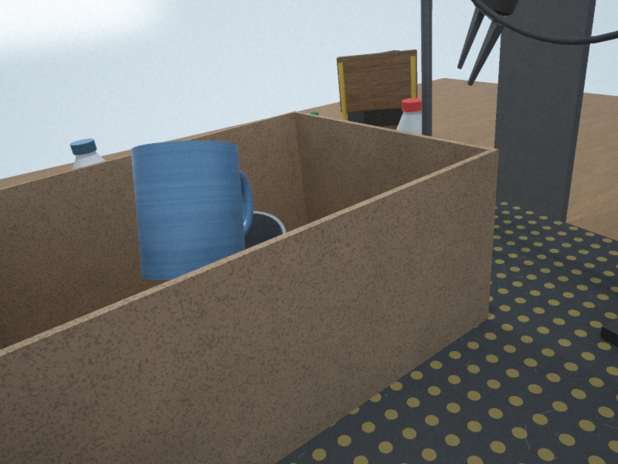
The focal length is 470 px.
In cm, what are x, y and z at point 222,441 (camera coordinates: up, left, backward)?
(-13.6, 5.6, -30.7)

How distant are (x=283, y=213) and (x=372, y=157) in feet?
0.59

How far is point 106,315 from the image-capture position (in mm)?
236

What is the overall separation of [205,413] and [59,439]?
0.265 ft

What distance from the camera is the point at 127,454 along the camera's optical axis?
0.878ft

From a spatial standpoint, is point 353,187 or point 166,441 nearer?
point 166,441

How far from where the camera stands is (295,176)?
64.2cm

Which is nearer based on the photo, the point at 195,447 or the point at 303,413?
the point at 195,447

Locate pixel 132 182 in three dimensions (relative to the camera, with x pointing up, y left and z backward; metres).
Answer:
(0.054, 0.192, -0.517)

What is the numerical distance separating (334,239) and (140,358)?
0.449 feet

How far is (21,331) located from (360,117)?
258.1 cm

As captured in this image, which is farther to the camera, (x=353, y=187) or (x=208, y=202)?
(x=353, y=187)

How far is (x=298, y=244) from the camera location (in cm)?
29.5

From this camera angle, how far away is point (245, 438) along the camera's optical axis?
1.045ft

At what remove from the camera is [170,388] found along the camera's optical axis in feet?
0.89

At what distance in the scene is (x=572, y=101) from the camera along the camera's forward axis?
1712mm

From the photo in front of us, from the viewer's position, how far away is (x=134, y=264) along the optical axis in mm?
546
